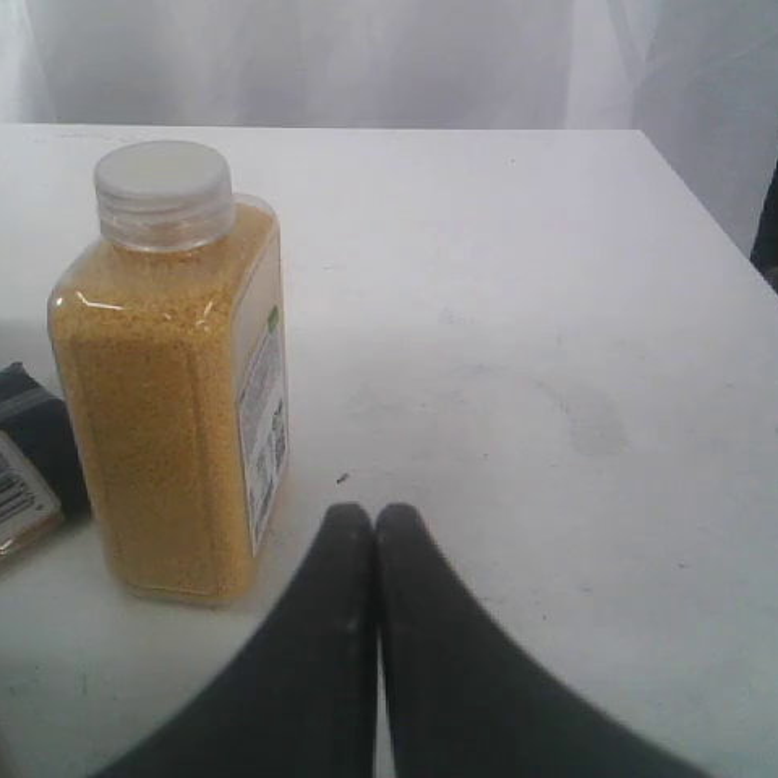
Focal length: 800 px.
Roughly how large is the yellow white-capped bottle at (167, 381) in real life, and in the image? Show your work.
True size ≈ 16.5 cm
Endpoints: (158, 141), (177, 599)
Size in pixels = √((177 − 158)² + (599 − 141)²) = 458 px
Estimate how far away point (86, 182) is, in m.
0.60
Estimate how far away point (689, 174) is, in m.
0.78
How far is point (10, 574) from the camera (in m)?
0.32
